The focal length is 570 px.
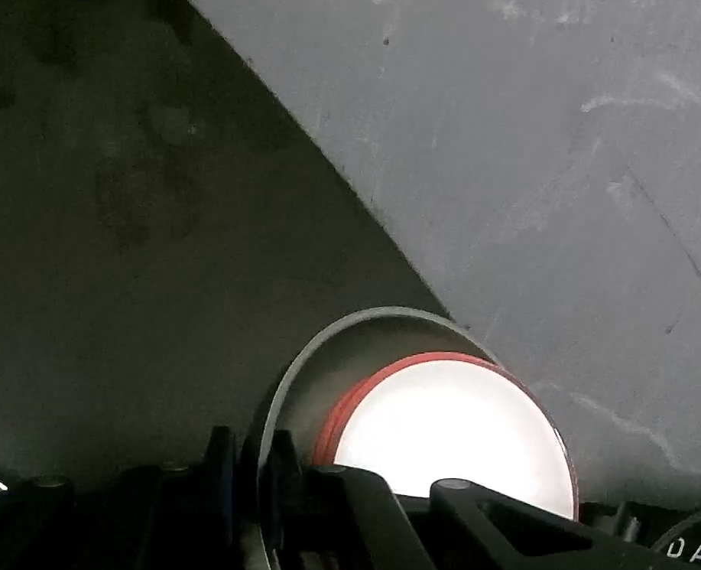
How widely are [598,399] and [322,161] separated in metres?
0.233

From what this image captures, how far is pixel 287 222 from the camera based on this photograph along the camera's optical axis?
32.9 cm

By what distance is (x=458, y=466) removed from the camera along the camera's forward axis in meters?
0.175

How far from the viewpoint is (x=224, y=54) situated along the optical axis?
0.391 m

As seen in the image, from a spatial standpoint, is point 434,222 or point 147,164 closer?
point 147,164

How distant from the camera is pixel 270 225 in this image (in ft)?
1.049

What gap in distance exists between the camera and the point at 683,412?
284 millimetres

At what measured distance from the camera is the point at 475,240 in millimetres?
341

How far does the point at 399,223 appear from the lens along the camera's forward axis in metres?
0.371

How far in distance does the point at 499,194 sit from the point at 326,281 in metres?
0.112

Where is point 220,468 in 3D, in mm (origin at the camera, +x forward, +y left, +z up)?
(112, 26, -38)

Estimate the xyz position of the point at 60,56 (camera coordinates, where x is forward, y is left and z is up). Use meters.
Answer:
(0.306, 0.177, 0.148)

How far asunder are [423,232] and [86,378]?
8.87 inches

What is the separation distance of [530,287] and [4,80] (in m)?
0.331

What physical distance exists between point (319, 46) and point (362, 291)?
16.8 cm

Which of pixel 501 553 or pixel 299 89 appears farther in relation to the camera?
pixel 299 89

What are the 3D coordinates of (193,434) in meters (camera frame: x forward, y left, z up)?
(0.230, 0.066, -0.063)

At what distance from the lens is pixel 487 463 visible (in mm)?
178

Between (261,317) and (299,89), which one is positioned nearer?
(261,317)

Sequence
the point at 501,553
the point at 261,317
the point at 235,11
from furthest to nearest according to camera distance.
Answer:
the point at 235,11
the point at 261,317
the point at 501,553

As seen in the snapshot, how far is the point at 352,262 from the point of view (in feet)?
1.116

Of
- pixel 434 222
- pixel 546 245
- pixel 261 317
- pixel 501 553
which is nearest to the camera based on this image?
pixel 501 553
